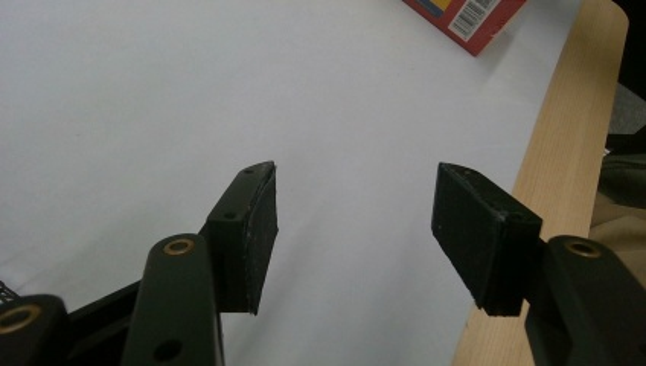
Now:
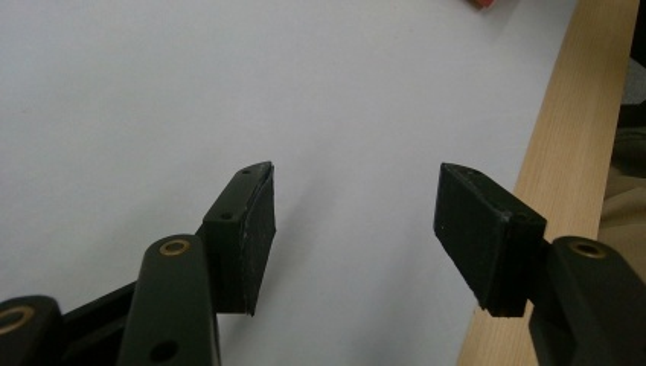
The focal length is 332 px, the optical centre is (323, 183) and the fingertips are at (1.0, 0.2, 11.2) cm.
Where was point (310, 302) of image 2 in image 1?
[312, 306]
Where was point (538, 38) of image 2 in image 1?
[526, 79]
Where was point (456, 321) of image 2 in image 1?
[452, 322]
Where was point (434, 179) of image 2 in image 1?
[432, 181]
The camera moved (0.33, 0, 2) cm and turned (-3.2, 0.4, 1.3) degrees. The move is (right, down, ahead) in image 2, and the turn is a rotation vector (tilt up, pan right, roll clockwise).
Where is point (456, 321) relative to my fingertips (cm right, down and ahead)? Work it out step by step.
Match in image 1: (452, 322)
Lens distortion: small, but the shift is too small to rely on once the turn is undone
Depth ≈ 15.4 cm
Right of the camera = (x - centre x) * depth / focal length = (456 - 323) * 15.4 / 332 = 6.2 cm
Down from the camera = (y - centre y) * depth / focal length = (321 - 183) * 15.4 / 332 = 6.4 cm
Offset = (right, down, depth) - fingertips = (6.2, 6.4, 15.4) - (1.0, 0.2, 11.2) = (5.2, 6.2, 4.2) cm
Between the fingers? no
